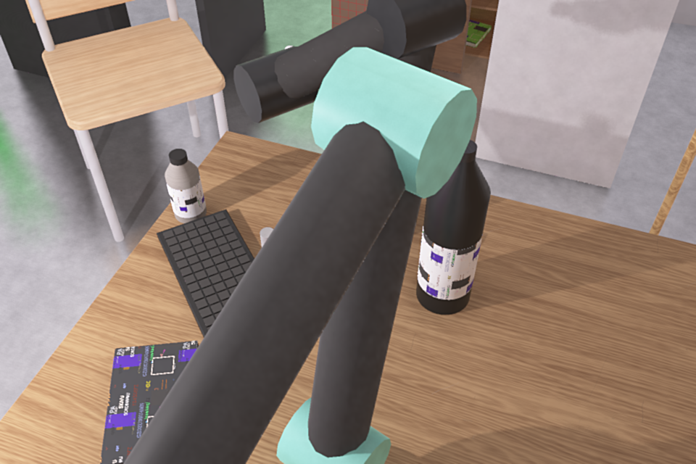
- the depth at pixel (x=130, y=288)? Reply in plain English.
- From the viewpoint of this photo, pixel (x=130, y=288) is 1166 mm away.
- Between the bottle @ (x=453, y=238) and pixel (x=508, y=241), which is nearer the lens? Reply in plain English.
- Of pixel (x=508, y=241) and the bottle @ (x=453, y=238), the one in front from the camera's view is the bottle @ (x=453, y=238).
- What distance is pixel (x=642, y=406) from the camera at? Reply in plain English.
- The z-distance from the camera to pixel (x=642, y=406) is 1016 mm.
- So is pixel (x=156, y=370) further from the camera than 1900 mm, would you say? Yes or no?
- no
